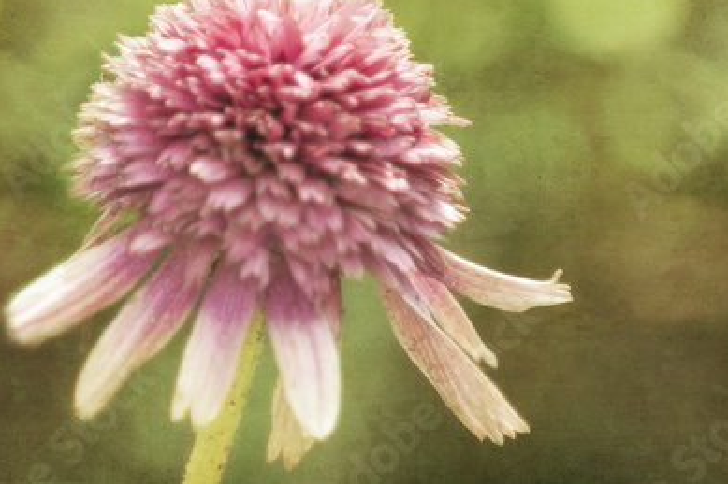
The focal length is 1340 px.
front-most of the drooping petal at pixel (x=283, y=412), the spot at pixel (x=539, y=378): The drooping petal at pixel (x=283, y=412)
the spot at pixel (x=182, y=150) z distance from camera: 14.6 centimeters
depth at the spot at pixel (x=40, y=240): 21.2 centimeters
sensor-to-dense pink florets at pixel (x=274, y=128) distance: 14.5 centimeters
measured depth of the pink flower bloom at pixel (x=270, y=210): 14.4 centimeters
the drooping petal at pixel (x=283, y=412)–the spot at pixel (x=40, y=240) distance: 6.7 centimeters
